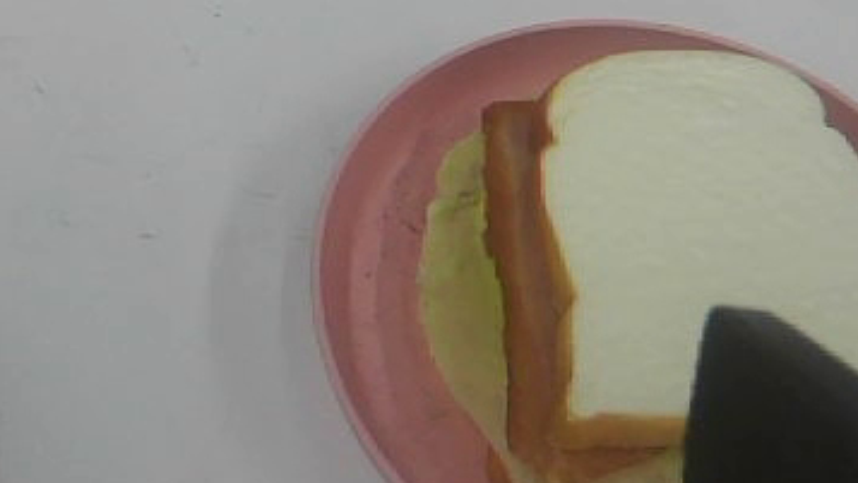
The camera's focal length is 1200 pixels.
Where does the white-bread sandwich near [700, 263] sit laterally compared with the fingertips? Roughly is fine.

About 106 millimetres to the right.

Along the approach direction, how far is the white-bread sandwich near [700, 263] past the fingertips? Roughly is fine.

The white-bread sandwich near [700, 263] is 195 millimetres ahead.

Which way should I jog the tool to line it up with the round pink plate near [376, 303], left or right?

The round pink plate near [376, 303]? right.

how much further forward from fingertips to the round pink plate near [376, 303]
Roughly is fine.

227 millimetres forward.

